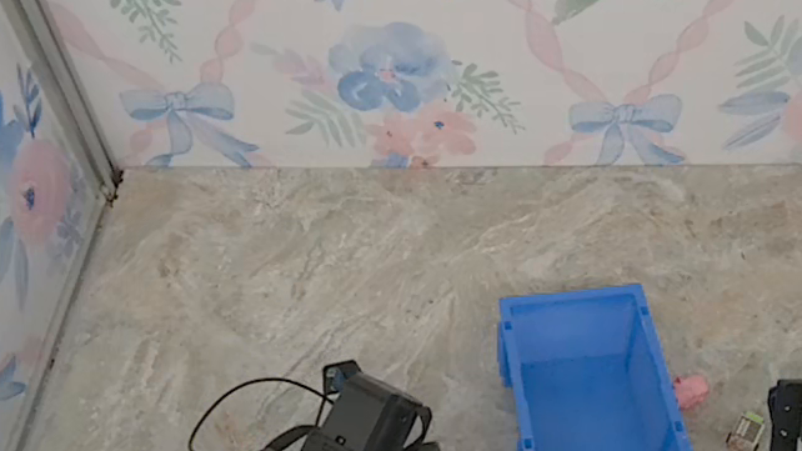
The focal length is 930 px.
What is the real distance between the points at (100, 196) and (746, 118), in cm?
86.5
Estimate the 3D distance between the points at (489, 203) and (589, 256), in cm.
15.4
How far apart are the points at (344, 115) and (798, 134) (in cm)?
58.9
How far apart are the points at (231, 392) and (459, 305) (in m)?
0.410
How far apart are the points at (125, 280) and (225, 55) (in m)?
0.296
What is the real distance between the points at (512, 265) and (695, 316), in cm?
22.6
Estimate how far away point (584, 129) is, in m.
1.208
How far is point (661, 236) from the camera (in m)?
1.168
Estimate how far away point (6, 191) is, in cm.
103.6
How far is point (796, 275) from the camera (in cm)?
112.8
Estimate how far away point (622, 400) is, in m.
1.018
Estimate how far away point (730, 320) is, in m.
1.085
